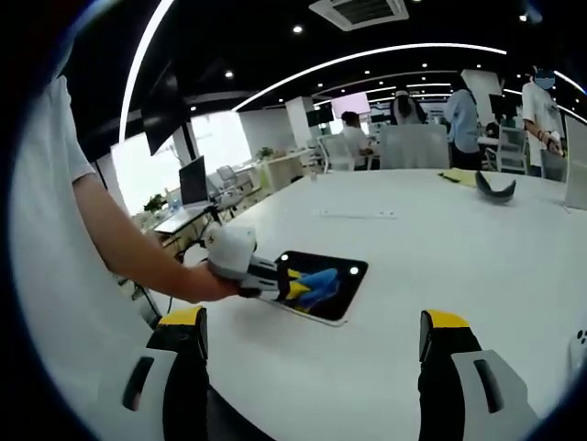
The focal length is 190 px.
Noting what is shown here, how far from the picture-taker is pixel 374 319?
10.40 inches

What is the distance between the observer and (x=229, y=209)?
3.233 meters

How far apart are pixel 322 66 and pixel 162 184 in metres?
4.346

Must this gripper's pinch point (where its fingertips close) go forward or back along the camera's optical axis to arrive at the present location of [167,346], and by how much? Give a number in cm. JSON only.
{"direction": "back", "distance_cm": 7.0}

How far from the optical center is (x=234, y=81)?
10.845 feet

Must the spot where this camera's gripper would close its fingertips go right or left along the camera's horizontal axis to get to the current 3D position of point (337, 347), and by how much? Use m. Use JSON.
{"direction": "right", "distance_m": 0.034}

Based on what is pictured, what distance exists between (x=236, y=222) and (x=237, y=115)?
542.8cm

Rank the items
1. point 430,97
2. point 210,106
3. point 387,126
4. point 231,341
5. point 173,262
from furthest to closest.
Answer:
point 430,97 → point 210,106 → point 387,126 → point 231,341 → point 173,262

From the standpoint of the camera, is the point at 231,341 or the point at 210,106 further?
the point at 210,106

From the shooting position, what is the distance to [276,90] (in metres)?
4.643

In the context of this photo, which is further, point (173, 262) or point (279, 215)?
point (279, 215)

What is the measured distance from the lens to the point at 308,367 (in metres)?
0.218

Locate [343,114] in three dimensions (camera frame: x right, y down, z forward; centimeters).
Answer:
(46.1, -137.6, 210.4)

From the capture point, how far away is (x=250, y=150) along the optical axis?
17.541 feet

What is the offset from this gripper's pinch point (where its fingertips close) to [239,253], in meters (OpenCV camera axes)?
(-0.107, -0.015, 0.135)

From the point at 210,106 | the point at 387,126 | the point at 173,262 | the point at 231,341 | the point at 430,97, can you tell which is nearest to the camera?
the point at 173,262

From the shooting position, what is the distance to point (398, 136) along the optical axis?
1.006 metres

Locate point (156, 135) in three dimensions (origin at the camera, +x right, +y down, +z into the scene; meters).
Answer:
(-0.866, -0.513, 0.771)

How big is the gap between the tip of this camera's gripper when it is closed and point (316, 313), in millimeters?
198

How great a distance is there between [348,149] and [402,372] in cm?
222.6

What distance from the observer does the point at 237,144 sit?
16.268 ft

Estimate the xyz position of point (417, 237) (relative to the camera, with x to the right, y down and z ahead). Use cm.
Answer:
(27.0, 3.1, 41.4)

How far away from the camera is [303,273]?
40.9cm

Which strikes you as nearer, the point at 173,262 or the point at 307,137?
the point at 173,262

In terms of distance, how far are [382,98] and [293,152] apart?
408.6 centimetres

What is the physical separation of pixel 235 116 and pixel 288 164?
2.512 meters

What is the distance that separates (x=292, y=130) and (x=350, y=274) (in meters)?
7.034
